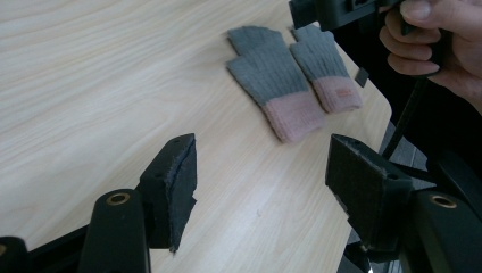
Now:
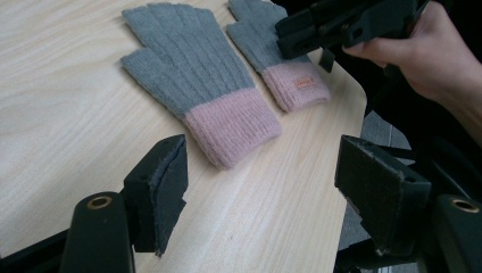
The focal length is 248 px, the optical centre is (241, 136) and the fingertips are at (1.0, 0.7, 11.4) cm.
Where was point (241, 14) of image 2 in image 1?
[301, 36]
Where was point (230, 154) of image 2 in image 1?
[293, 132]
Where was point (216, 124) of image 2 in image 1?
[285, 112]
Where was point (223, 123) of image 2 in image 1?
[289, 112]
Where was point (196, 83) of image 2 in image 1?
[271, 83]
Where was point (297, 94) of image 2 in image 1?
[338, 100]
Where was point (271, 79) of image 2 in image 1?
[319, 87]
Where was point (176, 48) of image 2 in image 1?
[259, 58]
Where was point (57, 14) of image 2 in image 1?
[190, 29]
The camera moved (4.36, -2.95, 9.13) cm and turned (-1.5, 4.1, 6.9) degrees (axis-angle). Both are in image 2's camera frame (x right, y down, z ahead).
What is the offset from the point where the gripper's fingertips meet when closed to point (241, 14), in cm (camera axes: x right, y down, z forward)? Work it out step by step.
In image 1: (301, 36)
Lens distortion: small
Corrected for the turn = (301, 36) rotated by (1.5, -4.1, -6.9) degrees = (270, 24)
Shift in x = 270 - 241 = 29 px
Pixels from centre = 270 - 241 = 29 px
Depth = (focal length * move right - pixels from centre * move ahead) / shift = (248 * 4.36 - 29 * 9.13) / 29 = (1081.28 - 264.77) / 29 = 816.51 / 29 = 28.2 cm
Right of the camera: about 0.1 cm
Down from the camera: about -14.0 cm
From the fingertips = (right, down, depth) - fingertips = (0.1, -14.0, 28.2) - (1.0, 0.7, 11.4) = (-0.9, -14.7, 16.8) cm
Is that point where the fingertips would close? no
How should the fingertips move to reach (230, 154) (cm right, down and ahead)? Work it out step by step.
In image 1: (293, 132)
Lens distortion: small
Corrected for the turn = (293, 132) rotated by (1.5, -4.1, -6.9) degrees = (274, 121)
Shift in x = 274 - 230 = 44 px
Pixels from centre = 274 - 241 = 33 px
Depth = (focal length * move right - pixels from centre * move ahead) / shift = (248 * 4.36 - 33 * 9.13) / 44 = (1081.28 - 301.29) / 44 = 779.99 / 44 = 17.7 cm
Right of the camera = (x - centre x) * depth / focal length = (230 - 241) * 17.7 / 248 = -0.8 cm
Down from the camera = (y - centre y) * depth / focal length = (154 - 136) * 17.7 / 248 = 1.3 cm
From the fingertips = (right, down, depth) - fingertips = (-0.8, 1.3, 17.7) - (1.0, 0.7, 11.4) = (-1.8, 0.6, 6.3) cm
Is that point where the fingertips would close? no
